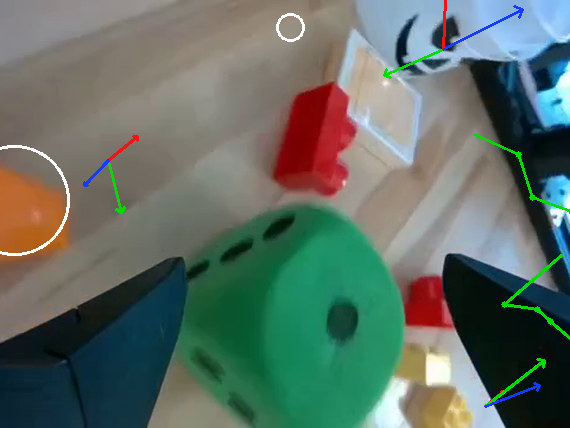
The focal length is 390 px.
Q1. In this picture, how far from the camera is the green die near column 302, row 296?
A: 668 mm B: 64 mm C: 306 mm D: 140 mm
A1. D

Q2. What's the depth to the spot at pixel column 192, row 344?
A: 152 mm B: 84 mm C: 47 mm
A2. A

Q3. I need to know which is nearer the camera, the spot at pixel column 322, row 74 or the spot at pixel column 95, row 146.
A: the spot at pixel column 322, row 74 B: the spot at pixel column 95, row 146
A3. B

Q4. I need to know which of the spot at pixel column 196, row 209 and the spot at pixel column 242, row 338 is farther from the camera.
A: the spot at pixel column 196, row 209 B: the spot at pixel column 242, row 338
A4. A

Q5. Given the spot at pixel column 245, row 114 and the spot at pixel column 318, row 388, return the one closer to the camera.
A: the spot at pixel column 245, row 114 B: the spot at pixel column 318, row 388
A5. B

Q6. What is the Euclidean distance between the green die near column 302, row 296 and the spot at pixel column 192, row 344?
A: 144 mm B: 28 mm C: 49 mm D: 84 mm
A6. C

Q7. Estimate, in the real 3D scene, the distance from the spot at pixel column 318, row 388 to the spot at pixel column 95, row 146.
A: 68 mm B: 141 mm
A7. B

